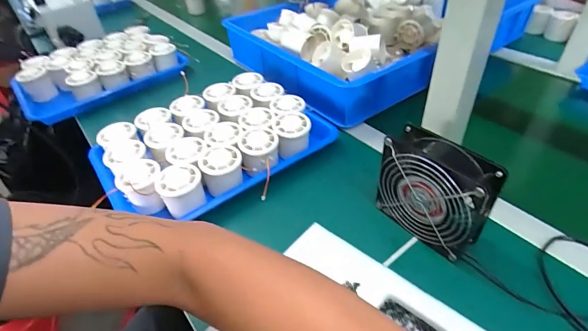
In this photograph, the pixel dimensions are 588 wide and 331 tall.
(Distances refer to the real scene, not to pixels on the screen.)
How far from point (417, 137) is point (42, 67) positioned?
79.6 cm

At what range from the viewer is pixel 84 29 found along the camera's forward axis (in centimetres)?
93.6

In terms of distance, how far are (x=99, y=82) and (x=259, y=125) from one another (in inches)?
15.63

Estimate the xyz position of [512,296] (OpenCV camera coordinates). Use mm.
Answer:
(229, 137, 361)

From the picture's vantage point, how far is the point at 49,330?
778 millimetres

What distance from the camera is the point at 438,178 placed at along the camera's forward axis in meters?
0.35

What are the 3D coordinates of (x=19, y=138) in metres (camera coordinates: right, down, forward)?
(-0.713, -0.071, 0.893)

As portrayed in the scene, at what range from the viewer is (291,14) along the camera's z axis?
75.2cm

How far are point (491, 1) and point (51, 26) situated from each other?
1.08 metres

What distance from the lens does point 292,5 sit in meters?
0.81

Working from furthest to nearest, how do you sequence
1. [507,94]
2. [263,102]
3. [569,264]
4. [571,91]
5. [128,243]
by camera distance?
[507,94] → [571,91] → [263,102] → [569,264] → [128,243]

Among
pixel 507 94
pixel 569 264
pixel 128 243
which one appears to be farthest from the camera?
pixel 507 94

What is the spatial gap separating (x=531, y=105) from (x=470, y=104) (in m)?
0.50

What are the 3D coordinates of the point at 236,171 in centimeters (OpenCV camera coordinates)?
(-7.8, 0.8, 46.2)

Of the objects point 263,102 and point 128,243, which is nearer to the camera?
point 128,243

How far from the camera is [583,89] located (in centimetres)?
70.6

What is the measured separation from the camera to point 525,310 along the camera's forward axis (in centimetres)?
34.9

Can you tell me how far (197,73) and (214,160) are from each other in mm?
461

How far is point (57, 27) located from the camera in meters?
0.95

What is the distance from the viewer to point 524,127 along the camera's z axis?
81.2 centimetres

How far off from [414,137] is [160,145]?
13.72 inches

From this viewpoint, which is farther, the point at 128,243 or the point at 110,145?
the point at 110,145

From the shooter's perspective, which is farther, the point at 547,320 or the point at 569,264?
the point at 569,264
